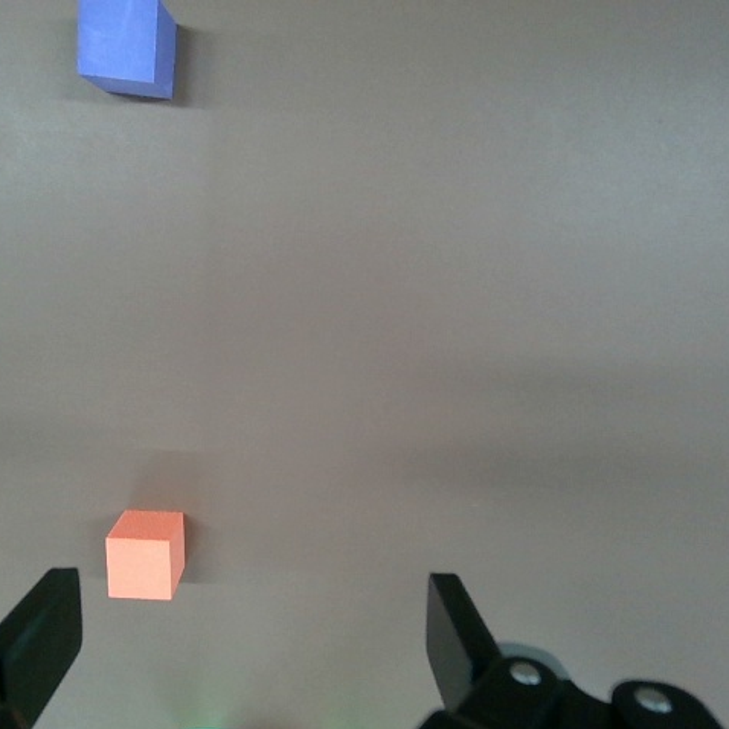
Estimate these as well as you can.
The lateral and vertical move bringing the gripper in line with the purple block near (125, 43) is 0.117 meters to the left and 0.271 meters up.
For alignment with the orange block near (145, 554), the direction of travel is left.
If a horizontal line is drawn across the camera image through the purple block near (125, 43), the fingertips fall below it.
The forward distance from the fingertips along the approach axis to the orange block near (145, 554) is 0.370 meters.
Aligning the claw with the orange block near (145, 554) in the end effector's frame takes 0.128 meters to the left and 0.157 meters down.
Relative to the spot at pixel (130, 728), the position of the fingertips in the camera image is higher.
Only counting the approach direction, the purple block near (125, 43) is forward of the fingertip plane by 0.314 meters.
